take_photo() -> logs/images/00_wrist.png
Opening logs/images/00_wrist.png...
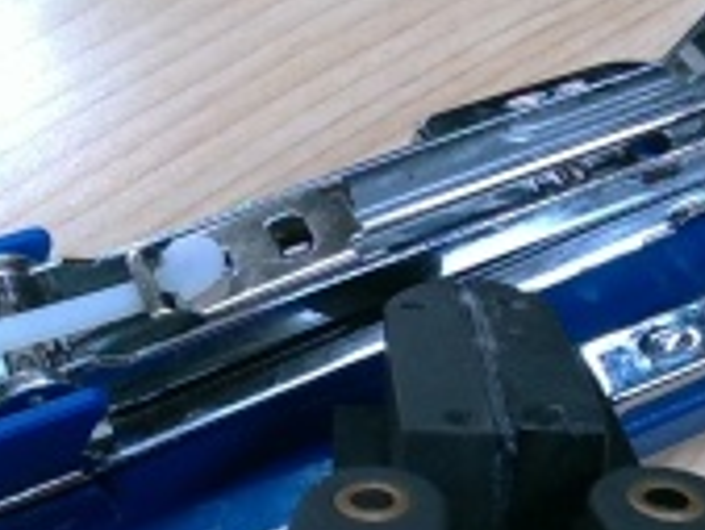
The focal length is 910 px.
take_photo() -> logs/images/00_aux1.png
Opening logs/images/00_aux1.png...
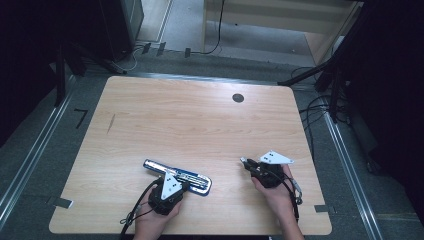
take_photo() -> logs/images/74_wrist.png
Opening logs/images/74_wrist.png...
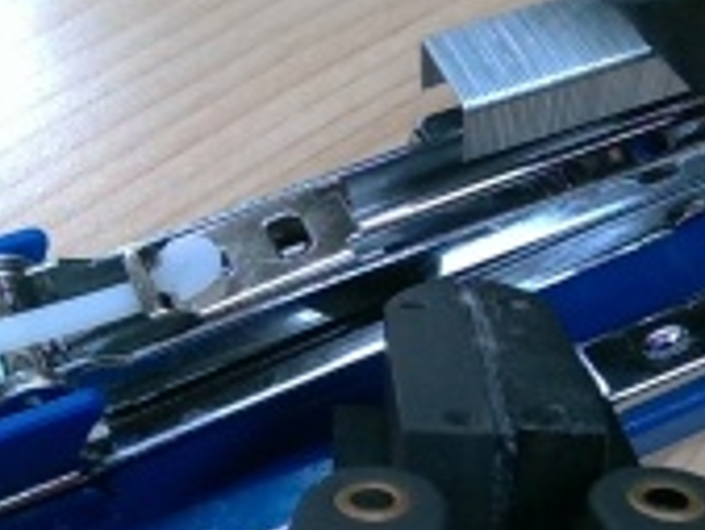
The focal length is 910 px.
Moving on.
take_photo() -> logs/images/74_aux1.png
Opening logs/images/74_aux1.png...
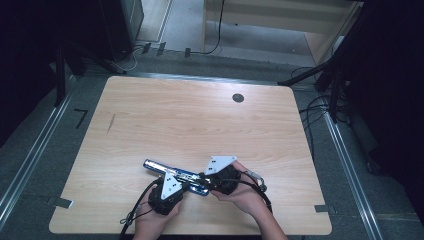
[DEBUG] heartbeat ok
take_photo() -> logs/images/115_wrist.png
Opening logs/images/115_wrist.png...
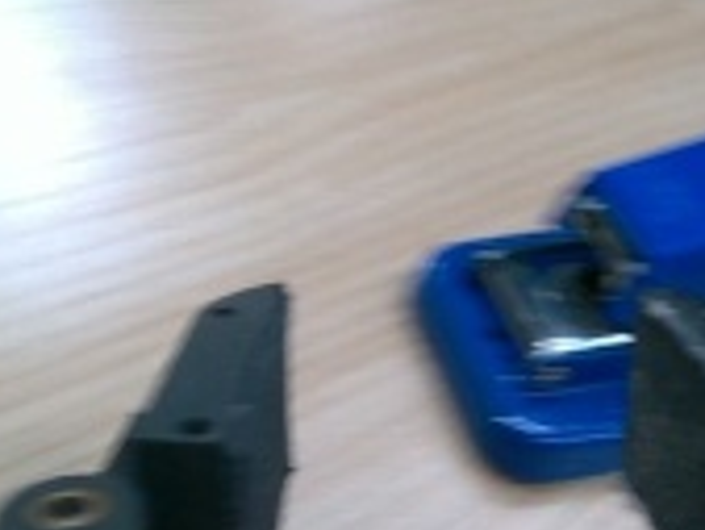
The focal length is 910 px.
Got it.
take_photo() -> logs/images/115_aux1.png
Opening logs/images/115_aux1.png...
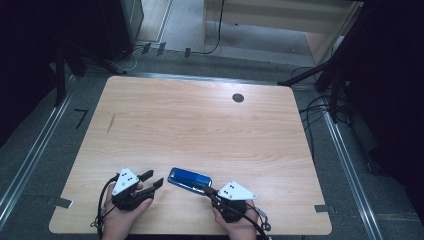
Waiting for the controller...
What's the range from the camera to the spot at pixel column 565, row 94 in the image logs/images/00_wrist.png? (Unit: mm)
121
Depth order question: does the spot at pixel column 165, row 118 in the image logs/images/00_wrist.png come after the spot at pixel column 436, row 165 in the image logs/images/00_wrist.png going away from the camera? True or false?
True.
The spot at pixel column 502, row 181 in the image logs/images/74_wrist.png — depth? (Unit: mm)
114
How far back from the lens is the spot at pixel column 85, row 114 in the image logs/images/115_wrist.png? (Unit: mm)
203
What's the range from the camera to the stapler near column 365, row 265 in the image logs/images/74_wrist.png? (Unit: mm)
104
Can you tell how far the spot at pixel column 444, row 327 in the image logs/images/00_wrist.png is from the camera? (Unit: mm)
89
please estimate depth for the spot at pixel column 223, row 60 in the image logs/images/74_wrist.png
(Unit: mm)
172
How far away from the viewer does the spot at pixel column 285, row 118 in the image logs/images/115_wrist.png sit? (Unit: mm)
212
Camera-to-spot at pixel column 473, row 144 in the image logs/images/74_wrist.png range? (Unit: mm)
104
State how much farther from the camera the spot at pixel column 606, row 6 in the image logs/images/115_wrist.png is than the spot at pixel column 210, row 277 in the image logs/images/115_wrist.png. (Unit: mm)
109
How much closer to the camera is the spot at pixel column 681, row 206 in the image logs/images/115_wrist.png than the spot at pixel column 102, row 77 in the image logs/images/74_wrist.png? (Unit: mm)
24
